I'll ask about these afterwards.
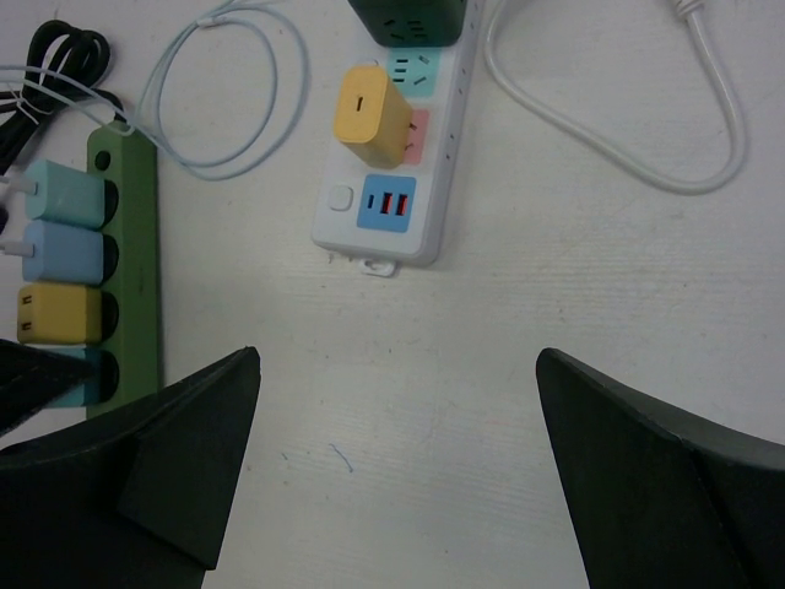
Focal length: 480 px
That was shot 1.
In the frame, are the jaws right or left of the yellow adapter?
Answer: right
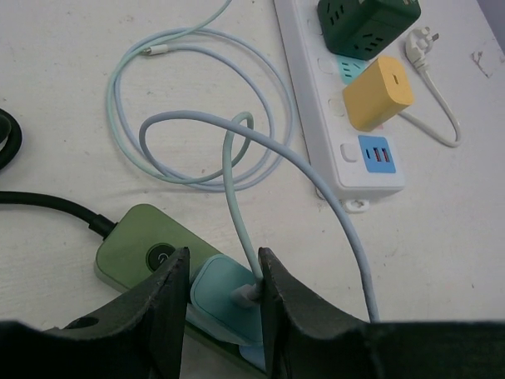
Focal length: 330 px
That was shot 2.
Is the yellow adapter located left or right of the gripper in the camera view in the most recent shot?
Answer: right
